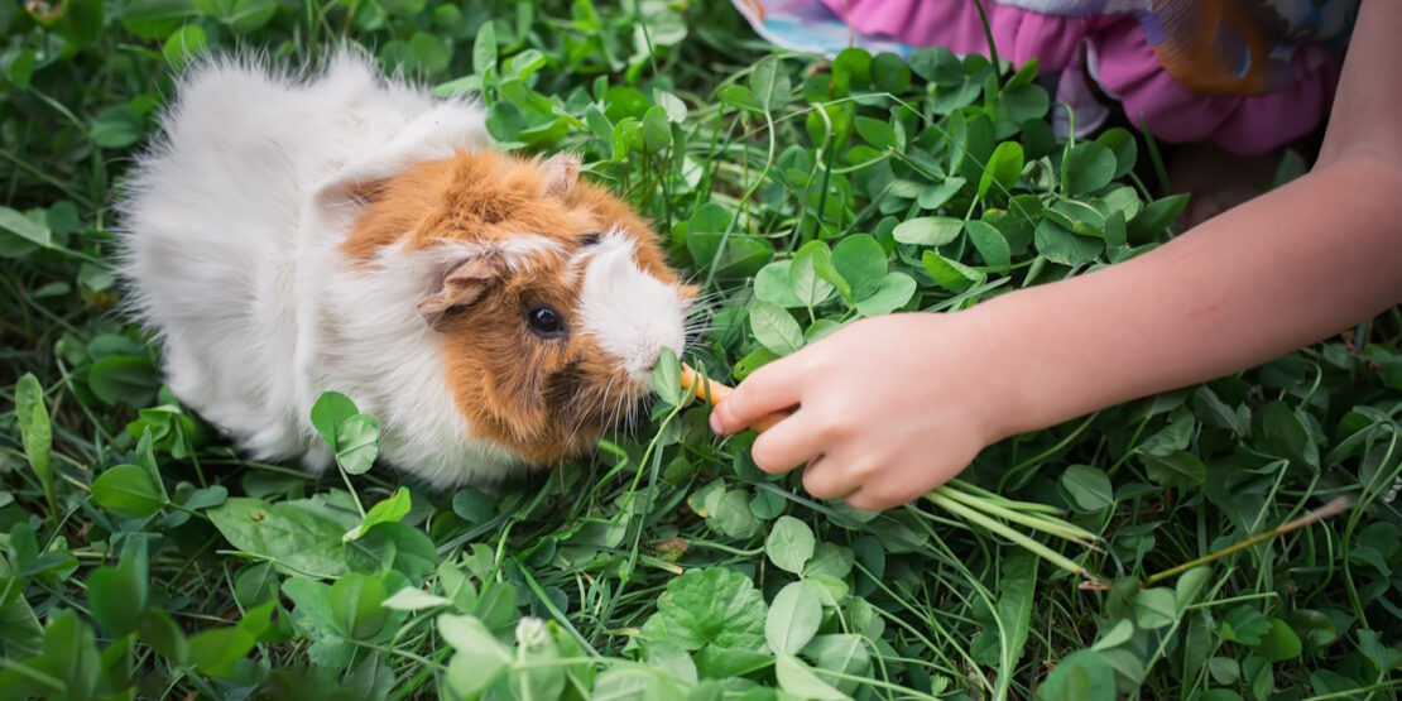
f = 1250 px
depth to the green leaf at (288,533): 44.6cm
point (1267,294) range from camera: 38.0cm
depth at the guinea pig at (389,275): 41.2cm
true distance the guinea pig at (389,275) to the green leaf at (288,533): 10.6cm
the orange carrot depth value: 42.2cm
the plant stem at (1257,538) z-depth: 39.1cm
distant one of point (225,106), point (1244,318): point (225,106)
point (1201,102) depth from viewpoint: 50.7cm
